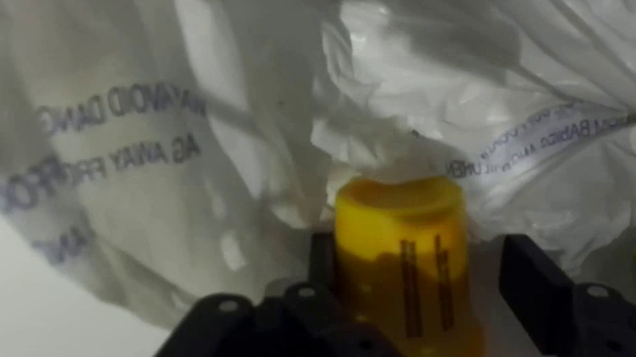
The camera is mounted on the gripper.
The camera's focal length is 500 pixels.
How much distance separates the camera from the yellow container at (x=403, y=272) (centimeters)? Its depth is about 12.9 cm.
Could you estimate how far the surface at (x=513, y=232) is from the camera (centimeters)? Looks like 15.9 cm.
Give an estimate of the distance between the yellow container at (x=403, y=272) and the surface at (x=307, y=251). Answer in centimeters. Estimated: 3.2 cm.
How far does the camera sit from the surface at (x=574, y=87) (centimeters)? Close to 13.6 cm.
